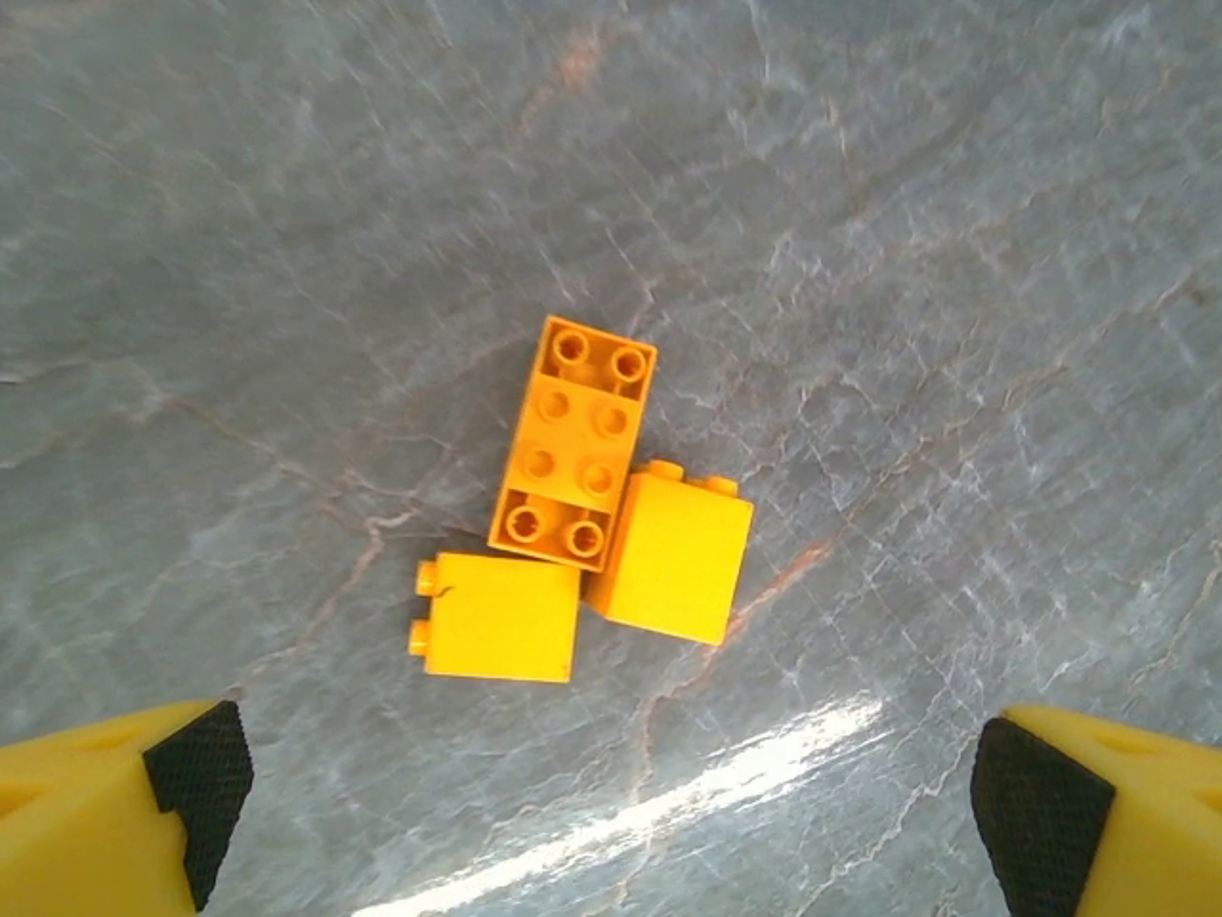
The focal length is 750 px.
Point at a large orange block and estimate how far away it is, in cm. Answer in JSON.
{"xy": [583, 405], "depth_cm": 20.2}
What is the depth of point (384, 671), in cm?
20.6
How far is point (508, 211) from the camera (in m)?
0.221
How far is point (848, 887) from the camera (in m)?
0.231
